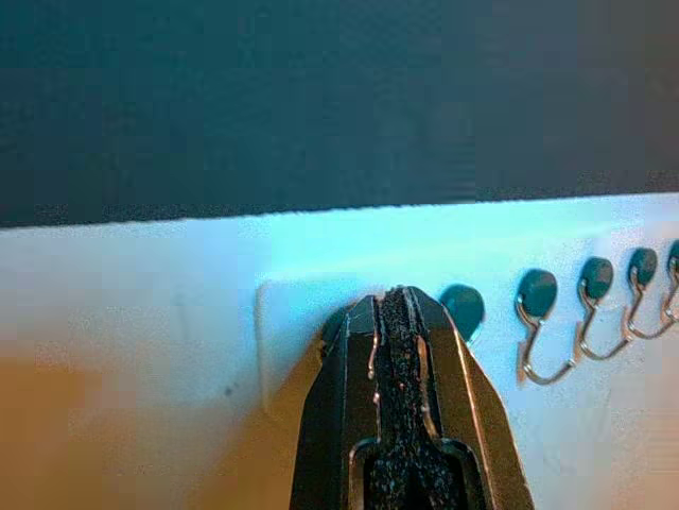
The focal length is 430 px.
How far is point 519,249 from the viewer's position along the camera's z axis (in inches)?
5.29

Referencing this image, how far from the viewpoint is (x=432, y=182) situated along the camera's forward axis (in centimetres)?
13.1

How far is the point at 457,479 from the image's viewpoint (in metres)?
0.062

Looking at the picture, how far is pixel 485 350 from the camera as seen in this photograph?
0.445 feet

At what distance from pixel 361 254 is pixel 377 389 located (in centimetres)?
4.3

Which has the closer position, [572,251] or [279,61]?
[279,61]

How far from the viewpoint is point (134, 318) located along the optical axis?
0.288ft

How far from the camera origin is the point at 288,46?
10.6cm

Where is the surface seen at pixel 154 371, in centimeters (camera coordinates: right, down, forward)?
(-4.0, 2.5, 9.2)

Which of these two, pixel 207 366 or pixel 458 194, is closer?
pixel 207 366

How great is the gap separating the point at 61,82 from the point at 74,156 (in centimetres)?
1.4

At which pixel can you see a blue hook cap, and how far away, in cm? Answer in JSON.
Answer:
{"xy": [464, 309], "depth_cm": 12.7}

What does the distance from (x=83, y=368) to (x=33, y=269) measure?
0.021 metres

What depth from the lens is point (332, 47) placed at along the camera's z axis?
11.1 centimetres

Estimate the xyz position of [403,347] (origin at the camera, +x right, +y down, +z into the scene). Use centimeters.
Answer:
(1.2, 1.8, 8.2)

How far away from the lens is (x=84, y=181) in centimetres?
8.9

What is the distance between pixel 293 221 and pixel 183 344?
3.8 cm

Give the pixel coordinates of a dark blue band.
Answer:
(318, 96)

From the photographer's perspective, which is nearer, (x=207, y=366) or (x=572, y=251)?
(x=207, y=366)
